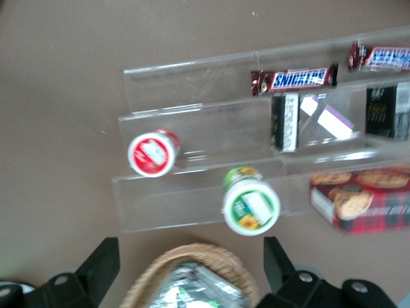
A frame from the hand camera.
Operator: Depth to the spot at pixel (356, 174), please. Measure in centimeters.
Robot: 30.3
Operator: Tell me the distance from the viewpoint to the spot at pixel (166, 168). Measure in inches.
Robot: 12.1
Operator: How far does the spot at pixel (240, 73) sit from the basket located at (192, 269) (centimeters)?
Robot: 36.5
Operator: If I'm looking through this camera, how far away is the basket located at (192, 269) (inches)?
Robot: 17.3
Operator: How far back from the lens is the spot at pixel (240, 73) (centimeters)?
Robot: 44.9
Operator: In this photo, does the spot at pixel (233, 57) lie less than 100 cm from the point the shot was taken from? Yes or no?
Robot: Yes
